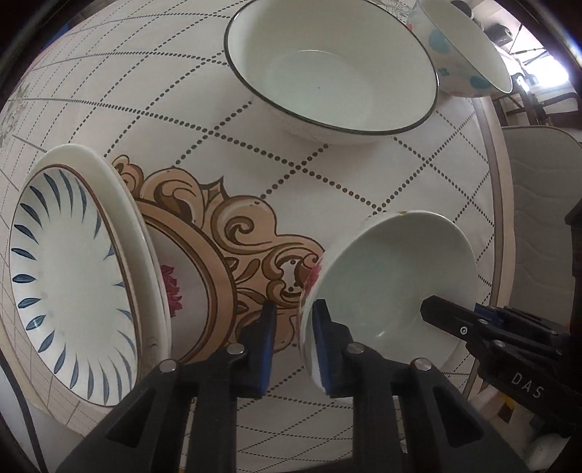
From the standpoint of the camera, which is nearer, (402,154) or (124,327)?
(124,327)

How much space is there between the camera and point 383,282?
13.8 centimetres

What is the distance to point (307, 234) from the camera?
0.466 ft

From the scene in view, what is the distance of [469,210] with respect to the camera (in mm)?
157

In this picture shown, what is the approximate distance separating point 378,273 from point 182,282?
129mm

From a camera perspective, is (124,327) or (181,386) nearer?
(181,386)

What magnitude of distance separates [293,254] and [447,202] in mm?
136

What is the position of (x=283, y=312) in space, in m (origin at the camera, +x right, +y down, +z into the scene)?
(-0.006, 0.045, 0.148)

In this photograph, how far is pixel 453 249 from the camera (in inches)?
4.00

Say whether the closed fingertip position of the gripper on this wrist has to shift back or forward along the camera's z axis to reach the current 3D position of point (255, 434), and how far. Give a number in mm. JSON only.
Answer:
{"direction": "forward", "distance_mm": 33}

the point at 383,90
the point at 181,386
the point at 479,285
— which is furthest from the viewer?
the point at 479,285

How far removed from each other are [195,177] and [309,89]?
0.099 m

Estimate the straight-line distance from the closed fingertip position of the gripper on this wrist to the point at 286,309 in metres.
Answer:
0.019

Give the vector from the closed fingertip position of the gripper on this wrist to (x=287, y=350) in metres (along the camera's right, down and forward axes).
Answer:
(-0.004, 0.041, 0.022)

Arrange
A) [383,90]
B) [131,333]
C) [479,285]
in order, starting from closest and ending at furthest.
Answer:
[131,333], [383,90], [479,285]

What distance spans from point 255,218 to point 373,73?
0.488 ft

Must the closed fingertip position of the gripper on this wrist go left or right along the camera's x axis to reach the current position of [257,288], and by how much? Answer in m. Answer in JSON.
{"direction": "left", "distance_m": 0.023}

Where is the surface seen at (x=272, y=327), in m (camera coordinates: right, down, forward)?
(-0.009, 0.036, 0.095)

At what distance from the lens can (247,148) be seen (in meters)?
0.130

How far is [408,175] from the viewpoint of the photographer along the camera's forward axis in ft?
0.475

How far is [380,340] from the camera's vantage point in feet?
0.478

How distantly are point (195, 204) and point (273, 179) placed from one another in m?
0.052

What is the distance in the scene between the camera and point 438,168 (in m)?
0.147

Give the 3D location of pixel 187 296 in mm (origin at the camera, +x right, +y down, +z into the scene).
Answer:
(-72, 33, 138)

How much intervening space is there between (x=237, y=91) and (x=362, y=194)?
0.112m

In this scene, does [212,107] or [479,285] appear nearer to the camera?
[212,107]

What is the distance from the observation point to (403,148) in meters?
0.141
